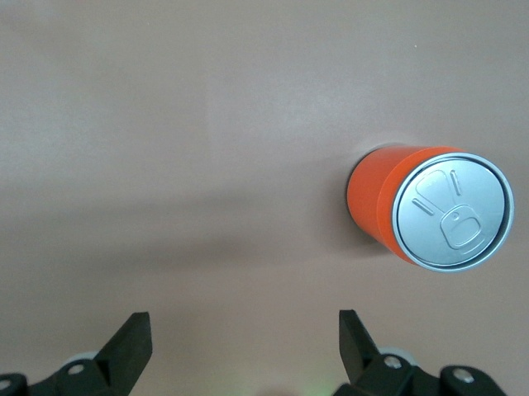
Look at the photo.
Q: How far to the left or right of where the gripper is pointing is the can? Give it in centimetres.
A: Right by 23.8 cm
Q: How far forward along the tool axis does the can sit relative to the gripper's fingertips? Give it in centimetres.
A: Around 26.1 cm
